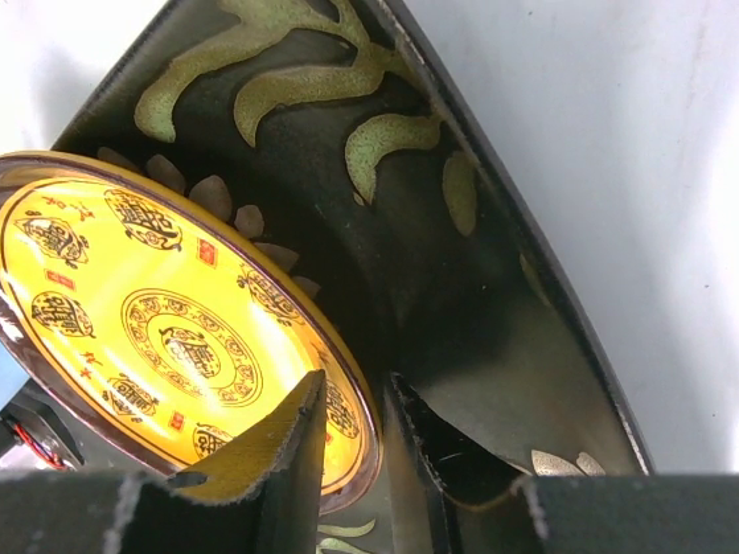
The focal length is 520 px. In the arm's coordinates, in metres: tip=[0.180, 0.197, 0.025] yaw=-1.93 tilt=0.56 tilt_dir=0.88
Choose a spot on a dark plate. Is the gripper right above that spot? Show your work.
Dark plate: at (459, 265)
Going straight down, the gripper lands at: (361, 355)
Offset right in the picture ≈ 0.024 m
Offset up in the picture ≈ 0.039 m
Picture right, in the arm's axes = (cos(yaw), sin(yaw)) = (cos(-1.93), sin(-1.93)) = (-0.352, -0.936)
Picture up, in the arm's axes = (-sin(yaw), cos(yaw)) = (0.936, -0.352)
Move = offset right · picture right + offset up · picture up = 0.024 · (-0.352, -0.936) + 0.039 · (0.936, -0.352) = (0.028, -0.036) m
New position = tip + move = (0.180, 0.197) + (0.028, -0.036) = (0.208, 0.161) m
Distance to move = √(0.028² + (-0.036)²) = 0.046 m
Lined up (within 0.02 m)? 0.046 ≥ 0.02, so no
